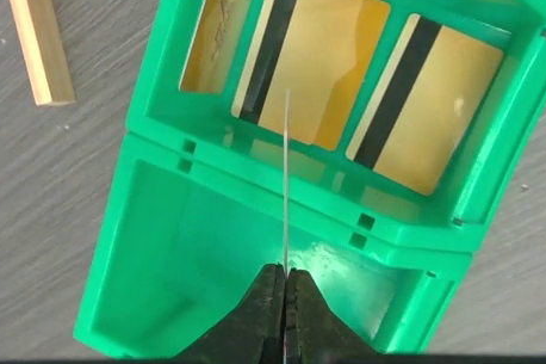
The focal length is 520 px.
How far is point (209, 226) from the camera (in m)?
0.327
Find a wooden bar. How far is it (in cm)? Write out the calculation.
Position in the image: (31, 16)
Opposite edges: (13, 19), (54, 9)
Span in pixels = sqrt((54 - 13)^2 + (19 - 9)^2) = 42 px
Physical span ≈ 2.6 cm
Distance from the camera = focal length * physical span / span in pixels = 520 * 2.6 / 42 = 32.2 cm
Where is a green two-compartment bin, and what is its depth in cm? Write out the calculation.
Position in the image: (180, 154)
Opposite edges: (128, 107), (501, 199)
Span in pixels = sqrt((501 - 128)^2 + (199 - 107)^2) = 384 px
Physical span ≈ 18.5 cm
Distance from the camera = focal length * physical span / span in pixels = 520 * 18.5 / 384 = 25.1 cm
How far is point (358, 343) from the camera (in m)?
0.090
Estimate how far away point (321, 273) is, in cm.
31.8
